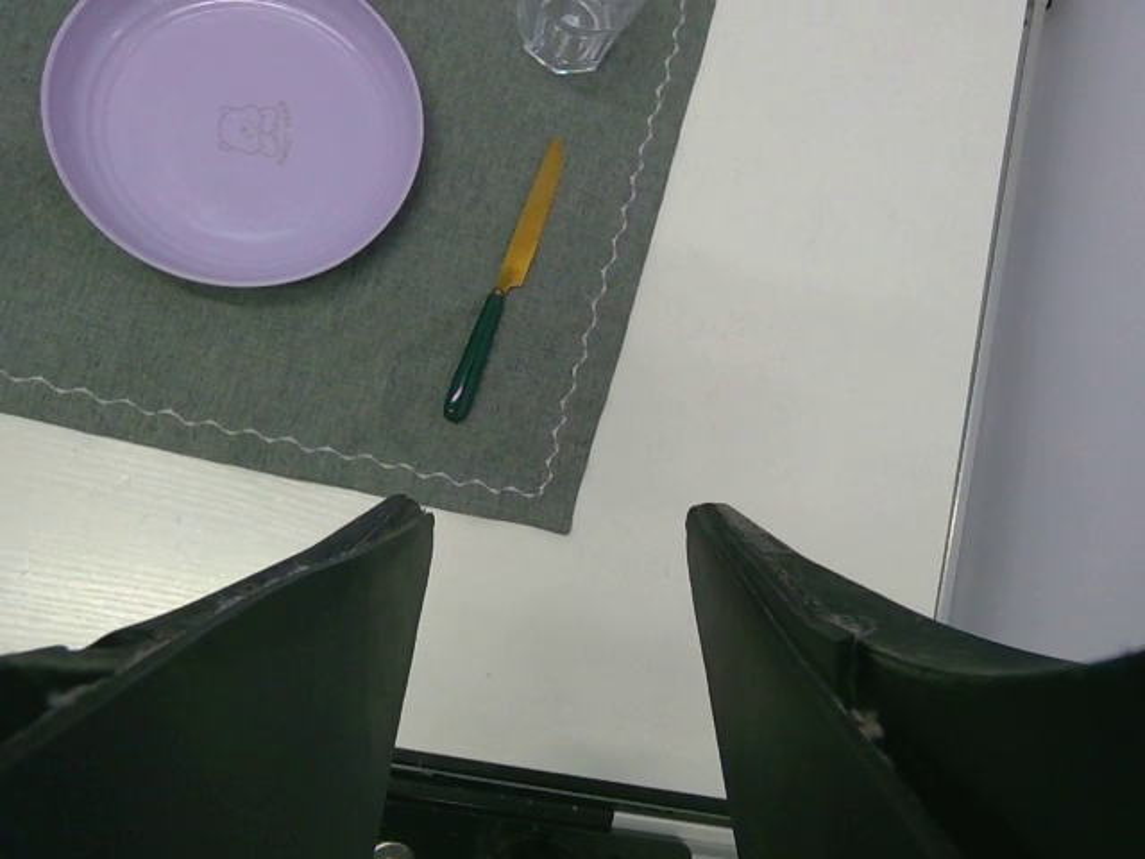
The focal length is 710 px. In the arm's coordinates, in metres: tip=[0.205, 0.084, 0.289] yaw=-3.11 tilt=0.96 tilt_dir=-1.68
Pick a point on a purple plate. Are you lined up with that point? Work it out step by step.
Purple plate: pixel (237, 138)
Going straight down, the gripper lands at: (466, 490)
Error right in the image: about -0.139 m
Error up in the image: about 0.203 m
Image right, in the arm's axes = (cos(yaw), sin(yaw)) = (cos(-3.11), sin(-3.11)) = (-1.000, -0.032)
Image up, in the arm's axes = (-sin(yaw), cos(yaw)) = (0.032, -1.000)
Move = error right * image right + error up * image up = -0.139 * (-1.000, -0.032) + 0.203 * (0.032, -1.000) = (0.145, -0.199) m
Goal = tip + move = (0.205, 0.084) + (0.145, -0.199) = (0.350, -0.115) m
Distance to move = sqrt(0.145^2 + (-0.199)^2) = 0.246 m
Lined up (within 0.02 m)? 0.246 >= 0.02, so no
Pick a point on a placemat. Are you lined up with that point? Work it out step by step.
Placemat: pixel (315, 380)
Going straight down, the gripper lands at: (466, 490)
Error right in the image: about -0.089 m
Error up in the image: about 0.063 m
Image right, in the arm's axes = (cos(yaw), sin(yaw)) = (cos(-3.11), sin(-3.11)) = (-1.000, -0.032)
Image up, in the arm's axes = (-sin(yaw), cos(yaw)) = (0.032, -1.000)
Move = error right * image right + error up * image up = -0.089 * (-1.000, -0.032) + 0.063 * (0.032, -1.000) = (0.091, -0.060) m
Goal = tip + move = (0.205, 0.084) + (0.091, -0.060) = (0.296, 0.024) m
Distance to move = sqrt(0.091^2 + (-0.060)^2) = 0.109 m
Lined up (within 0.02 m)? 0.109 >= 0.02, so no
